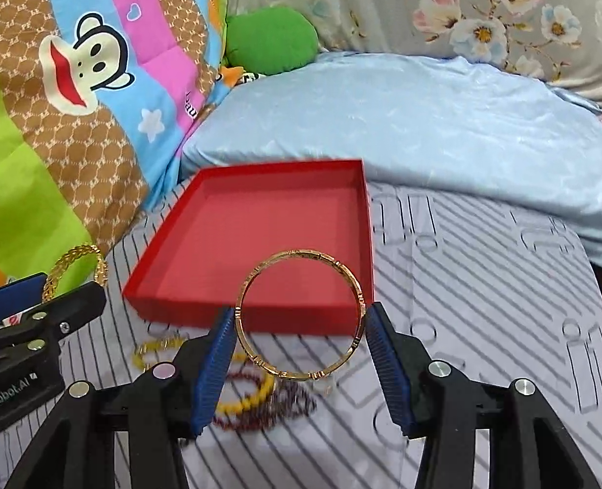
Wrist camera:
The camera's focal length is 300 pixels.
Give me the direct distance from the red box near [266, 222] to point [317, 415]. Tell me briefly. -> Just about 9.9 inches.
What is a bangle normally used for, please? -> Wearing on the wrist as jewellery
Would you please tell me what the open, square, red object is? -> A red box or tray
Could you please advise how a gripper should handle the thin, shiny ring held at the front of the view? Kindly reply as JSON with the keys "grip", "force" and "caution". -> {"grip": "hold the rim lightly between the fingertips", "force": "low", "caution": "avoid squeezing it out of shape or scratching its finish"}
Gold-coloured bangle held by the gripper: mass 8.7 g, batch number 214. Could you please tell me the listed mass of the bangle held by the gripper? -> 8.7 g
